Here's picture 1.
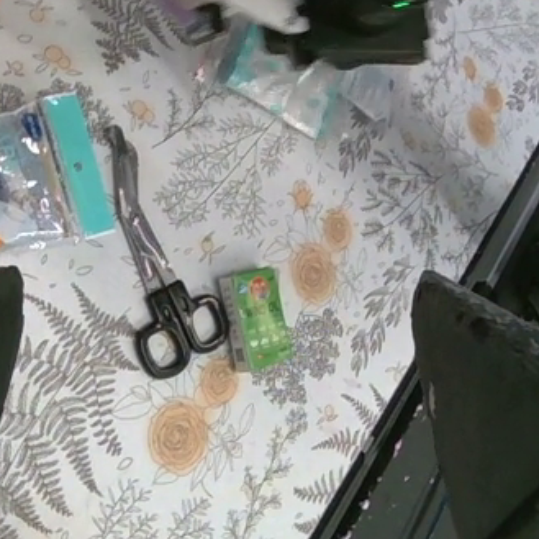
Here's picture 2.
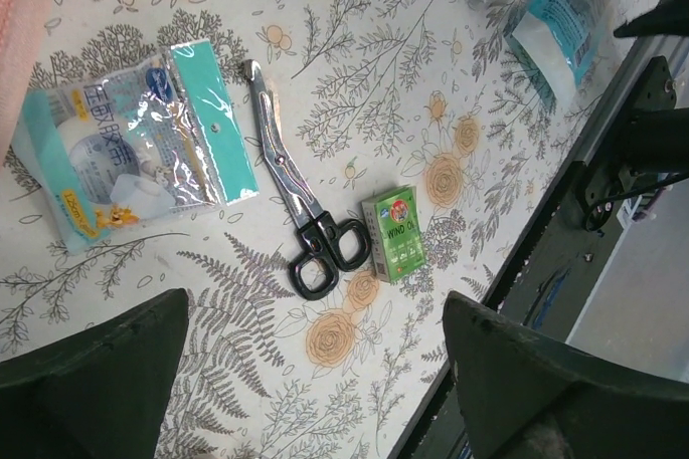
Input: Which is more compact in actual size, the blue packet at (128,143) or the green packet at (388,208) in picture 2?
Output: The green packet.
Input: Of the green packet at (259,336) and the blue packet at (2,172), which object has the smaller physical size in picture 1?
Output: The green packet.
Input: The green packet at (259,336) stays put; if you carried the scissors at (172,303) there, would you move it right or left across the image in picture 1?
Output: Right.
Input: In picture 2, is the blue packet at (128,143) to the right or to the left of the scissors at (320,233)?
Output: Left.
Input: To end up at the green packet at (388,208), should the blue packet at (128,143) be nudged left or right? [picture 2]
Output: Right.
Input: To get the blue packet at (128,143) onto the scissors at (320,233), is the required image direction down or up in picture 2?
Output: Down.
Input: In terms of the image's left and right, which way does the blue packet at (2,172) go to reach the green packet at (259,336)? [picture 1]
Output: Right.
